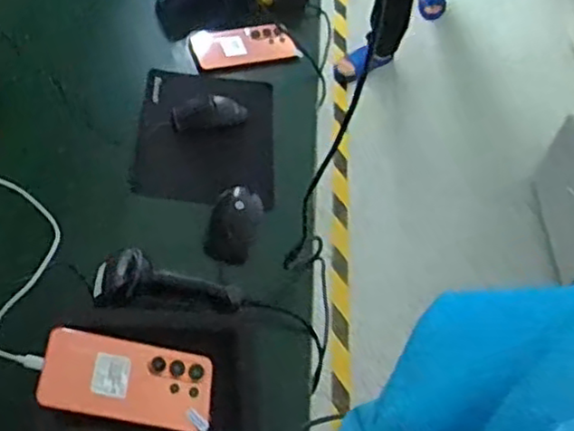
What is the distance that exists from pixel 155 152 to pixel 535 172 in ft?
4.034

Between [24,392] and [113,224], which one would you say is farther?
[113,224]

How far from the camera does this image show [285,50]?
1075mm

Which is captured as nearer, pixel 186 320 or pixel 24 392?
pixel 24 392

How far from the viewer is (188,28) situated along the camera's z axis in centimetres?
108.5

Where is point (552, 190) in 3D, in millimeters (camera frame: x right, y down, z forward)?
(642, -73, 1812)

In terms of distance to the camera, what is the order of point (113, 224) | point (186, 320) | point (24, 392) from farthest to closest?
point (113, 224) > point (186, 320) > point (24, 392)

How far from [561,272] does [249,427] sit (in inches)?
51.36

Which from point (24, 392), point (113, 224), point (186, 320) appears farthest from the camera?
point (113, 224)

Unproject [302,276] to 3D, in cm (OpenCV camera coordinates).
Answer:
(1.4, 7.4, 87.1)

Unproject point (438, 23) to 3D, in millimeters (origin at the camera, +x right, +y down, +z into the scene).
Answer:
(459, -608, 2143)

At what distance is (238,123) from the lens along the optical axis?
985 mm

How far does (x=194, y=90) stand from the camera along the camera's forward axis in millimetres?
999

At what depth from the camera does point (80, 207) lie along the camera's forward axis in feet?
2.817

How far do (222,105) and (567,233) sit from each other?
43.72 inches

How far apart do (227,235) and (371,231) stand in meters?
1.284

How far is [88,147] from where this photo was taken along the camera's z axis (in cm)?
91.0

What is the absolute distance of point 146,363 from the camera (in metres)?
0.684

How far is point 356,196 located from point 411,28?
1.773 feet

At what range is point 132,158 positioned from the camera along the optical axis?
912 millimetres

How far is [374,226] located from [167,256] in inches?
52.51

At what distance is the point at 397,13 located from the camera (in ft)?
6.629
